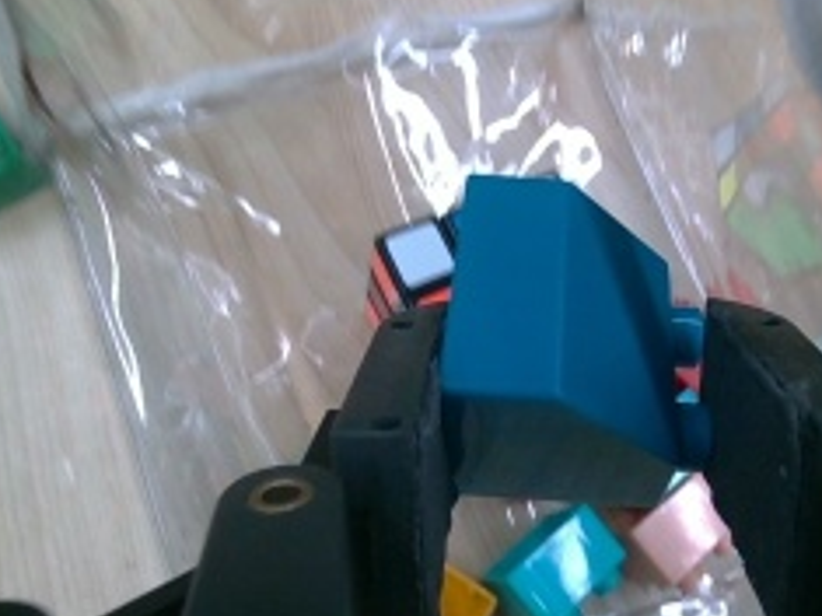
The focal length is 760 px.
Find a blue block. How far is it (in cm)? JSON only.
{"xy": [557, 568], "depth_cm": 20.6}
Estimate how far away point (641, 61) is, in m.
0.301
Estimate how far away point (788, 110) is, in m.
0.311
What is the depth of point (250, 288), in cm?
24.3
